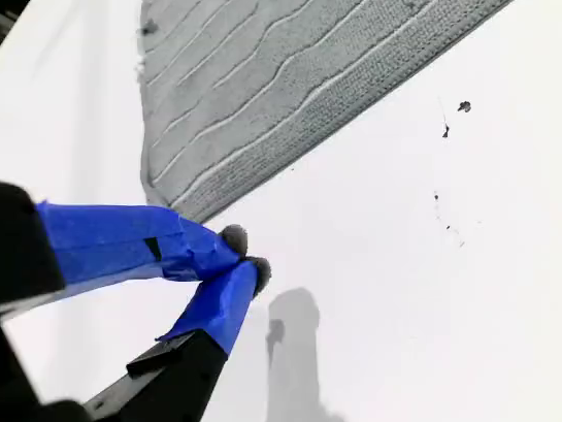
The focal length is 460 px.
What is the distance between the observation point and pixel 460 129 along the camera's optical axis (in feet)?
0.348

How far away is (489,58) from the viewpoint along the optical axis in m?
0.107

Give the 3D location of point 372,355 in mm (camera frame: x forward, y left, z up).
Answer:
(104, -21, -32)

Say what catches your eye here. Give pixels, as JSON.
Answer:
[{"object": "towel", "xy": [286, 65]}]

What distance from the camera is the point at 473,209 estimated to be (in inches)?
3.86

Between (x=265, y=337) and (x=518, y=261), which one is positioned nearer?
(x=518, y=261)

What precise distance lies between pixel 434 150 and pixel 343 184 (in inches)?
1.02

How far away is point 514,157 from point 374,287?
41mm

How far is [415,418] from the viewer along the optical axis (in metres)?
0.093

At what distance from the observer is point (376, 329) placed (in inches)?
4.14

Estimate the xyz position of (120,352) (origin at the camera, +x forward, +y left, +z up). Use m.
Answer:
(0.165, 0.057, -0.050)

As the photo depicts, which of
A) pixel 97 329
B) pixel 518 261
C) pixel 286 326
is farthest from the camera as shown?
pixel 97 329

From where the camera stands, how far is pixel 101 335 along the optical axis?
0.177 m

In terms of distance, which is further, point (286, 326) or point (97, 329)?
point (97, 329)

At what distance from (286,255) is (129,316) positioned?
7.2cm

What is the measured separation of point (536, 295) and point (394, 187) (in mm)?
41

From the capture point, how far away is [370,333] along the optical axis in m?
0.106

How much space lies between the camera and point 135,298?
168 millimetres
